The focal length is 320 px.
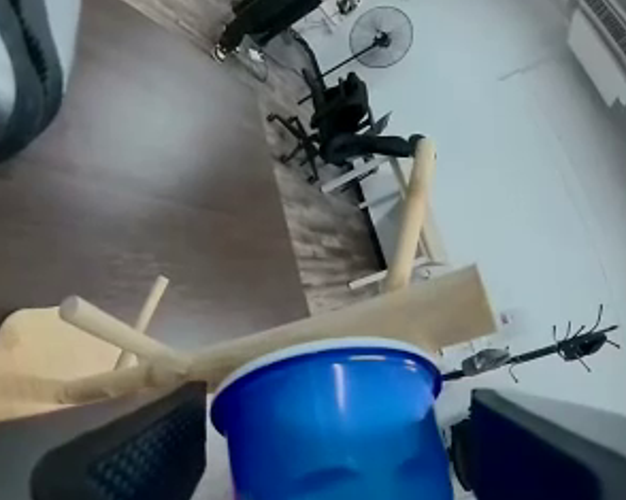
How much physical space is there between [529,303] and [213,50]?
339.0cm

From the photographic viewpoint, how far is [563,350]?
1.567 metres

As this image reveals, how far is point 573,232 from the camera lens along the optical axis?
94.96 inches

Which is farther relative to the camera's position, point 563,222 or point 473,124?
point 473,124

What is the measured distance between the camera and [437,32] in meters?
3.096

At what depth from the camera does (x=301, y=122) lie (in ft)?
9.747

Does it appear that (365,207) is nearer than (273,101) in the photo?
No

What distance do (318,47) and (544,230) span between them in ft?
11.632

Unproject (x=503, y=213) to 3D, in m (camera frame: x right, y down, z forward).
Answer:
(1.813, -0.330, 2.754)

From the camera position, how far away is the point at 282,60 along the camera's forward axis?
309.0 cm

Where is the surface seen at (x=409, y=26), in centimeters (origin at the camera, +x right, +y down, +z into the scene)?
(108.5, -254.8, 308.2)

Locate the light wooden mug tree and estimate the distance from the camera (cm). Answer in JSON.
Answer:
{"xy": [386, 320], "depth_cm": 9.1}

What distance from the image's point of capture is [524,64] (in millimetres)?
2646

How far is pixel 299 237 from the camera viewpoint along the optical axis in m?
2.302

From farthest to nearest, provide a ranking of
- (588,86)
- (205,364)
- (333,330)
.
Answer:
(588,86), (205,364), (333,330)

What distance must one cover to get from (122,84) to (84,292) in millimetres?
301

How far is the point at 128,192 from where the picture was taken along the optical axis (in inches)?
14.23

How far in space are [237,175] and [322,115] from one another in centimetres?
182.8
